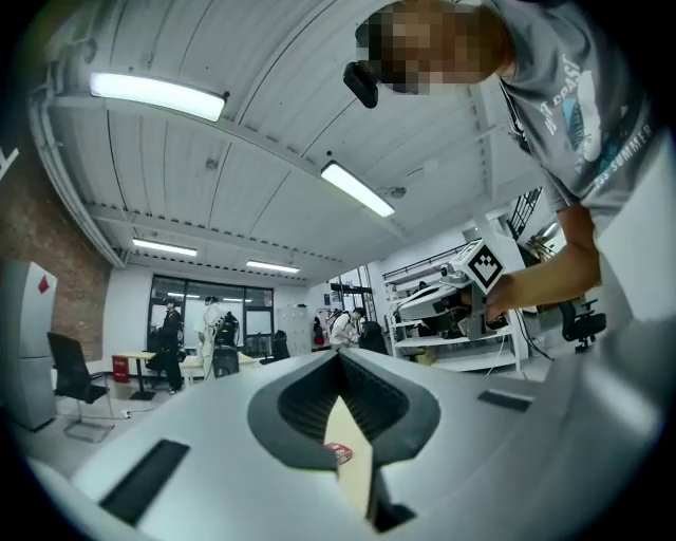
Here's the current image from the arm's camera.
(1) Depth of the spot at 211,215 from the viewer?
[a] 0.40 m
[b] 1.88 m
[c] 0.67 m
[d] 1.12 m
Solution: b
(2) From where the camera is, is the spot at 212,172 the more distant one compared to the spot at 244,196?
[a] No
[b] Yes
Solution: a
(3) Give me the depth of the spot at 196,213.
[a] 1.78 m
[b] 2.86 m
Solution: a
